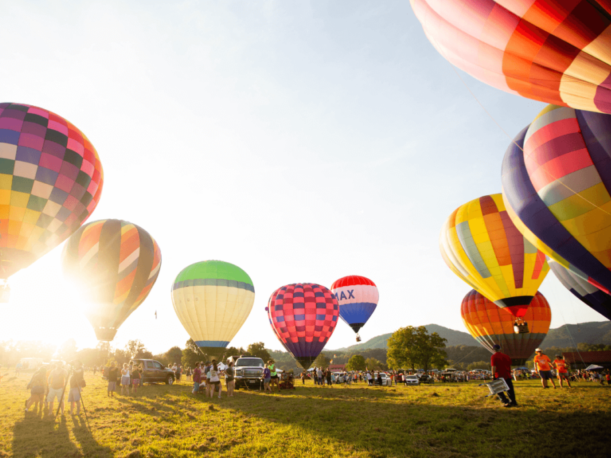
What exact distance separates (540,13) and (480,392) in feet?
40.0

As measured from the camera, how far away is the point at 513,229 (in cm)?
1418

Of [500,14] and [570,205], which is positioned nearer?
[500,14]

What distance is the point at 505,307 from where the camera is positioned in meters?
14.6

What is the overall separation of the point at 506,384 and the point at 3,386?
2264 cm

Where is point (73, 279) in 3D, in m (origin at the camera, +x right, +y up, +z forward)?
(-12.18, -2.65, 16.89)

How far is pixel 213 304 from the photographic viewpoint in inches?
903

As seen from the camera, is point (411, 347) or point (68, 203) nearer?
point (68, 203)

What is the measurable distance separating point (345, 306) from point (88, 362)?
56023 millimetres

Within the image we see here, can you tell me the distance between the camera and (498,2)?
5603 mm

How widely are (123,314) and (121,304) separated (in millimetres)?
783

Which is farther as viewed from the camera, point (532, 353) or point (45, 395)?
point (532, 353)

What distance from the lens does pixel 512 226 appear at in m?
14.2

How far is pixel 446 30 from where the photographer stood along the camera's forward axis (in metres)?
6.77

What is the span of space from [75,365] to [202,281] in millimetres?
14166

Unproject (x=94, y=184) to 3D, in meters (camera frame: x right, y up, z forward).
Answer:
(-10.48, 2.22, 15.99)

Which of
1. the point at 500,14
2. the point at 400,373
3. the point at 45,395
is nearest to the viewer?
the point at 500,14

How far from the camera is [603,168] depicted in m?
7.01

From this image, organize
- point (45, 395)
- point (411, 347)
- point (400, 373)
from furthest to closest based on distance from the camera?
point (411, 347) → point (400, 373) → point (45, 395)

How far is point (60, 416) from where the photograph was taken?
8.47 meters

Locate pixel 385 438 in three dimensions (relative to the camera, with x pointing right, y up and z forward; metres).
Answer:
(1.45, -3.80, 5.98)

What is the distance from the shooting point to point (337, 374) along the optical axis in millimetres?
26211

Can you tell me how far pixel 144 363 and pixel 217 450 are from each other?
47.4 ft
